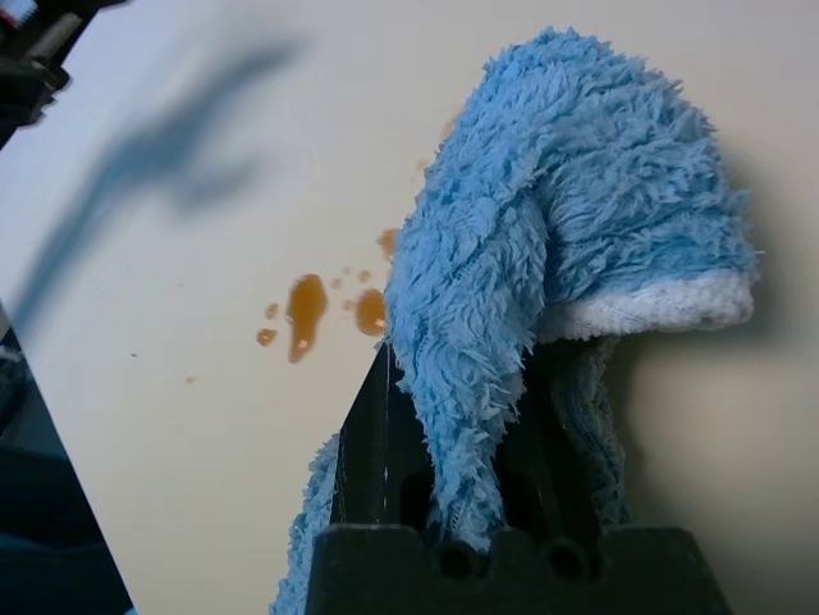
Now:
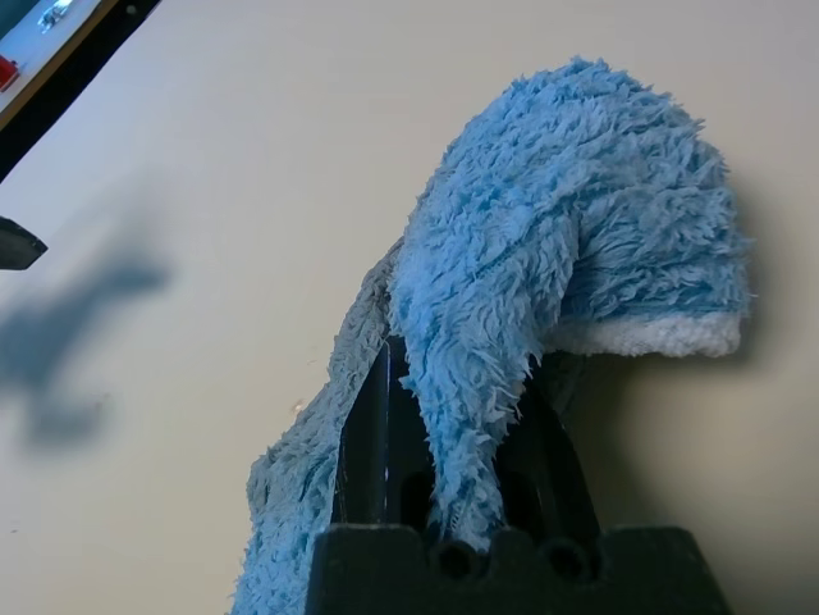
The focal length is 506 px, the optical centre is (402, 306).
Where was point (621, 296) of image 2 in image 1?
moved
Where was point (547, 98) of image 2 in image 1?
moved
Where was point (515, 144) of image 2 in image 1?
moved
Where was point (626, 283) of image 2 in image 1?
moved
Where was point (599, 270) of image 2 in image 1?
moved
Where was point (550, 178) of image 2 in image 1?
moved
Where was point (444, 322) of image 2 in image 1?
moved
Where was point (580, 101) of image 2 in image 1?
moved
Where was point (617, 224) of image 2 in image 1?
moved
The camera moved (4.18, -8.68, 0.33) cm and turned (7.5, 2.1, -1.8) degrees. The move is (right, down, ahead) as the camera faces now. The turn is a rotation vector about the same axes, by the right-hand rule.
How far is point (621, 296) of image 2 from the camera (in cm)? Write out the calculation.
In image 1: it moved, so can't triangulate
Depth by eye: about 10.0 cm
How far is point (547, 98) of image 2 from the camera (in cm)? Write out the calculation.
In image 1: it moved, so can't triangulate
Depth by eye: about 10.5 cm
